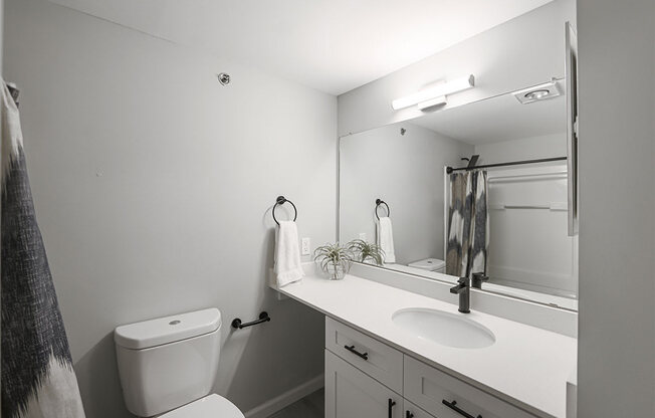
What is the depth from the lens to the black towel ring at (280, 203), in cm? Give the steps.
Opposite edges: (280, 195), (280, 224)
True size parallel to the image plane ≈ 19.9 cm
Apparent size = 224 − 195 = 29 px
Focal length ≈ 280 px
Distance from the camera = focal length × true size ÷ apparent size = 280 × 19.9 ÷ 29 = 192.1 cm
